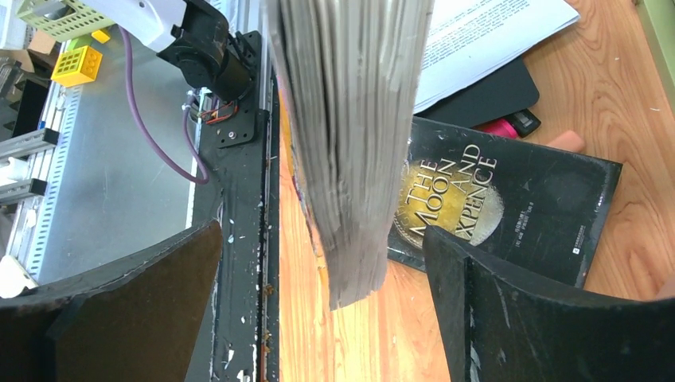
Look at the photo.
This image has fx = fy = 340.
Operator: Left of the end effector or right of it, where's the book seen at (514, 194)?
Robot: For the book seen at (514, 194), it's right.
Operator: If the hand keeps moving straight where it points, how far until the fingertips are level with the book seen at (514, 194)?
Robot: 11.8 cm from the fingertips.
